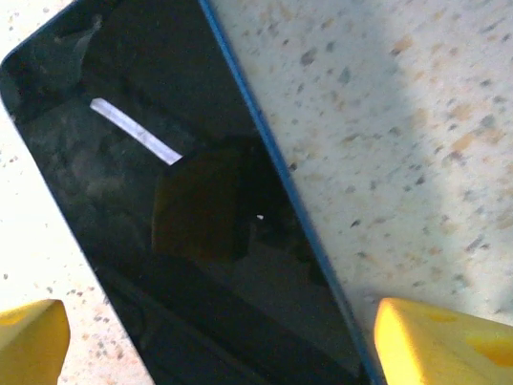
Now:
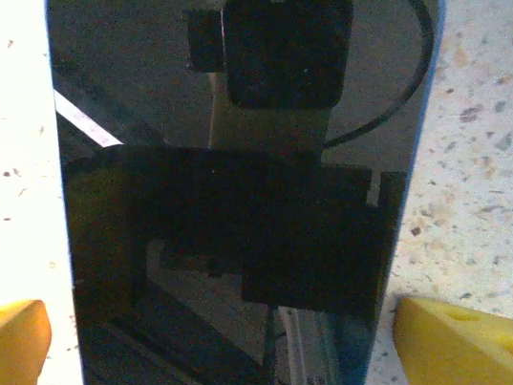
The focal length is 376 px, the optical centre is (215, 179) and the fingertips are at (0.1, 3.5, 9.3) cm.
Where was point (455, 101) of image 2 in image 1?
[293, 49]
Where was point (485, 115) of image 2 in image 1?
[321, 56]
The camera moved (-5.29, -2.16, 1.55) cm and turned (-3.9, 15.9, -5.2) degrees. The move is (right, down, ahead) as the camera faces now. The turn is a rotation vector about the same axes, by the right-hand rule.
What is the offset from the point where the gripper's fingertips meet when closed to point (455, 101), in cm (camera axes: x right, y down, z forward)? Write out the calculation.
Same point in image 1: (293, 49)
Lens distortion: small
Without the rotation = (293, 49) rotated by (3.9, -15.9, 5.2) degrees = (201, 26)
Disparity in x = 201 - 455 = -254 px
Pixels from centre = 201 - 215 = -14 px
Depth = (focal length * move right - pixels from centre * move ahead) / disparity = (376 * (-5.29) - (-14) * 1.55) / (-254) = (-1989.04 - (-21.7)) / (-254) = -1967.34 / (-254) = 7.7 cm
Right of the camera = (x - centre x) * depth / focal length = (455 - 215) * 7.7 / 376 = 4.9 cm
Down from the camera = (y - centre y) * depth / focal length = (101 - 179) * 7.7 / 376 = -1.6 cm
Offset = (right, down, depth) - fingertips = (4.9, -1.6, 7.7) - (0.1, 3.5, 9.3) = (4.8, -5.1, -1.6) cm
Between the fingers? no
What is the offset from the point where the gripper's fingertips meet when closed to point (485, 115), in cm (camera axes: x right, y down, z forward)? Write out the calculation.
Same point in image 1: (321, 56)
Lens distortion: small
Without the rotation = (321, 56) rotated by (3.9, -15.9, 5.2) degrees = (227, 38)
Disparity in x = 227 - 485 = -258 px
Pixels from centre = 227 - 215 = 12 px
Depth = (focal length * move right - pixels from centre * move ahead) / disparity = (376 * (-5.29) - 12 * 1.55) / (-258) = (-1989.04 - 18.6) / (-258) = -2007.64 / (-258) = 7.8 cm
Right of the camera = (x - centre x) * depth / focal length = (485 - 215) * 7.8 / 376 = 5.6 cm
Down from the camera = (y - centre y) * depth / focal length = (115 - 179) * 7.8 / 376 = -1.3 cm
Offset = (right, down, depth) - fingertips = (5.6, -1.3, 7.8) - (0.1, 3.5, 9.3) = (5.5, -4.8, -1.5) cm
Between the fingers? no
